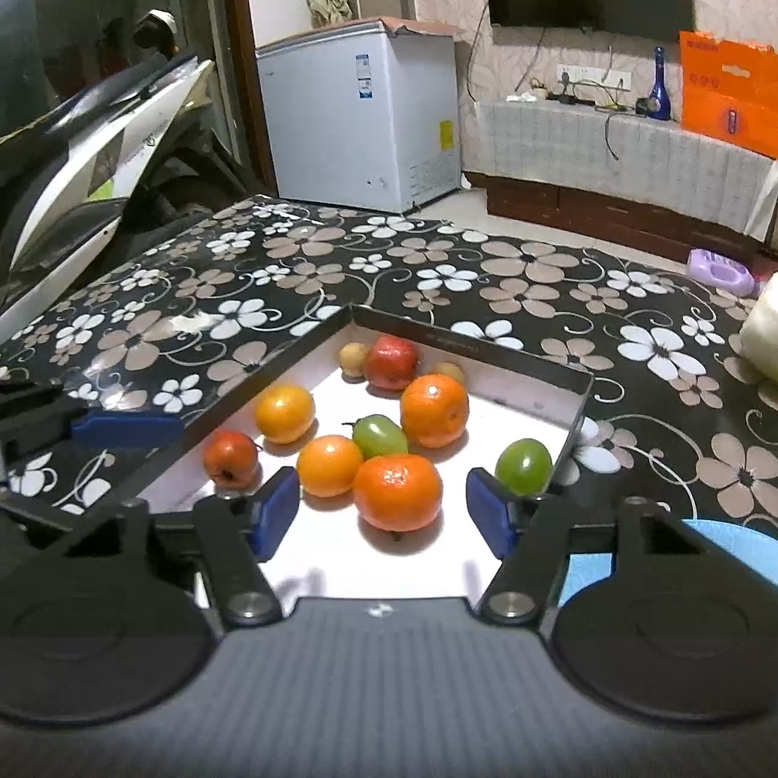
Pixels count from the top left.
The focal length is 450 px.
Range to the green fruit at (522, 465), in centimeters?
That's 20.0 centimeters.
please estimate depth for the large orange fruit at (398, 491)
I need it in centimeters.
Around 18.6 centimeters.
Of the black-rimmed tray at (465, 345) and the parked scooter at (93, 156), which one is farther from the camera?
The parked scooter lies farther out.
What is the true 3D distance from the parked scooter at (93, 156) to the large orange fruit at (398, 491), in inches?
Around 42.7 inches.
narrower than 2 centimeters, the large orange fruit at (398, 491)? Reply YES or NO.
NO
